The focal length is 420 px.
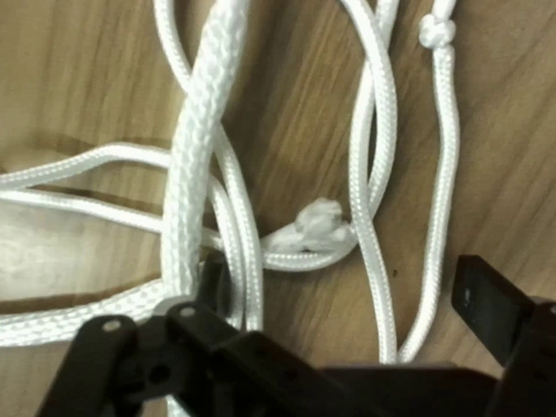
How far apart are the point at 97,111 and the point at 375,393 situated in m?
0.13

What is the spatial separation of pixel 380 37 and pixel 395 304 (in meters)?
0.10

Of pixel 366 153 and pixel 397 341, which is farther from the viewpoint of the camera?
pixel 397 341

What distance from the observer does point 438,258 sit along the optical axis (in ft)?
0.53

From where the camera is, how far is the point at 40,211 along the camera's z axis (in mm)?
169

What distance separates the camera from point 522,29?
0.473ft

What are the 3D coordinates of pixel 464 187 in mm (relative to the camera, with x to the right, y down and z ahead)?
(68, -8, 159)

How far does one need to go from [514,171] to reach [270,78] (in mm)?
94

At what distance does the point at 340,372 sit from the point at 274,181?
3.22 inches

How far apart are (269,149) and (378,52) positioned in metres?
0.05

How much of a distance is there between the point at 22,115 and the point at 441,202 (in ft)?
0.53

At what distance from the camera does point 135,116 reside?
0.16 metres

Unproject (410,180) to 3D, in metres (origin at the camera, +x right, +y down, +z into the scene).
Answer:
(0.049, -0.010, 0.159)

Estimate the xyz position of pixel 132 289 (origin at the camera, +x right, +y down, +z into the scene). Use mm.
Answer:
(-60, 33, 173)

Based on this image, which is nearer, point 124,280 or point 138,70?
point 138,70

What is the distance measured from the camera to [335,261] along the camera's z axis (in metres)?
0.16

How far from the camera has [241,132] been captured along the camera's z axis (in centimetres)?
15.6

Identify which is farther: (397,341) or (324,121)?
(397,341)

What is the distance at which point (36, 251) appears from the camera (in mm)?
174

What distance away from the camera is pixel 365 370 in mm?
96

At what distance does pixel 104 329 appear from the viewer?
0.335ft
